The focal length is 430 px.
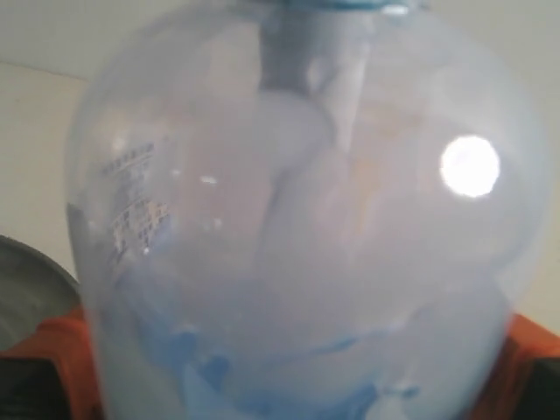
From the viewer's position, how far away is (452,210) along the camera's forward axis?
34.6 centimetres

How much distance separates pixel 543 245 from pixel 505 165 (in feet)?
0.249

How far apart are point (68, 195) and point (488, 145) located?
35.8 centimetres

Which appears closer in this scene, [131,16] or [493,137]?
[493,137]

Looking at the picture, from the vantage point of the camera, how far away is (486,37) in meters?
0.411

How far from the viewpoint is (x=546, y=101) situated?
1.422ft

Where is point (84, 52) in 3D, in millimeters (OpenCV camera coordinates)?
(-216, -157, 483)

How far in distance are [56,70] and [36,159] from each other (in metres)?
0.183

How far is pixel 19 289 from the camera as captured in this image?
250 mm

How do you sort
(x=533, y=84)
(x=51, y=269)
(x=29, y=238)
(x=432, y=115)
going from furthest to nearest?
(x=533, y=84), (x=432, y=115), (x=29, y=238), (x=51, y=269)

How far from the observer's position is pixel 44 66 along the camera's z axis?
1.640ft

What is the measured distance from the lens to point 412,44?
0.406 metres

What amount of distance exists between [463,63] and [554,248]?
0.184 metres

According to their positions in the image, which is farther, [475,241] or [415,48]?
[415,48]

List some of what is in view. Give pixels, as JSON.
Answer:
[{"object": "bottle", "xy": [298, 200]}]

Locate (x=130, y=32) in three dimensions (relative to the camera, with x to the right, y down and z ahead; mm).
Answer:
(-157, -170, 461)

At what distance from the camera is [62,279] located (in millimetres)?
251

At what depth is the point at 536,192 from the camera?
396mm
